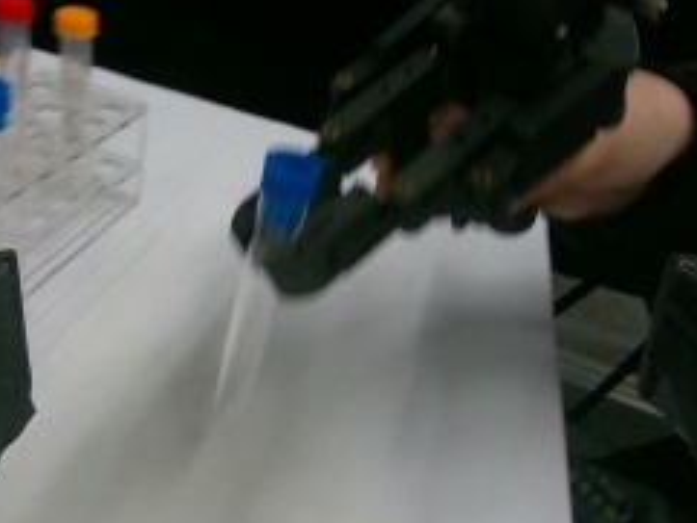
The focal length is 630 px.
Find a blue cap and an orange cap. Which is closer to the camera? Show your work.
Blue cap: pixel (290, 169), depth ≈ 18.1 cm
Orange cap: pixel (76, 18), depth ≈ 34.6 cm
Depths: 18.1 < 34.6
Answer: blue cap
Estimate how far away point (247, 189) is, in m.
0.463
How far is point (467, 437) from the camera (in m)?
0.307
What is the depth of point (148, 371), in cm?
30.7
